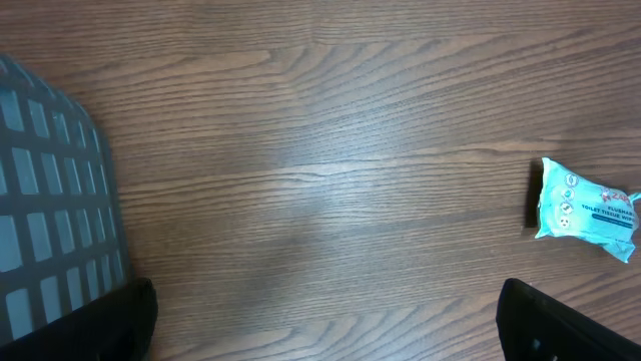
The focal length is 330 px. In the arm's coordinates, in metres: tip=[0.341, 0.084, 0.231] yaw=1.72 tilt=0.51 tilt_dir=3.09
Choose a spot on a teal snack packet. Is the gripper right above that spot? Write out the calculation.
Teal snack packet: pixel (586, 211)
Spot straight below the gripper: (294, 225)
Gap right in the image ~ 0.304 m
Gap up in the image ~ 0.017 m
Image right, in the arm's axes = (cos(yaw), sin(yaw)) = (cos(1.72), sin(1.72)) = (-0.149, 0.989)
Image up, in the arm's axes = (-sin(yaw), cos(yaw)) = (-0.989, -0.149)
Move = gap right * image right + gap up * image up = 0.304 * (-0.149, 0.989) + 0.017 * (-0.989, -0.149) = (-0.062, 0.298) m
Target = tip + move = (0.341, 0.084) + (-0.062, 0.298) = (0.279, 0.382) m
Length of the move = sqrt((-0.062)**2 + 0.298**2) = 0.304 m
Lined up (within 0.02 m)? 0.304 >= 0.02, so no
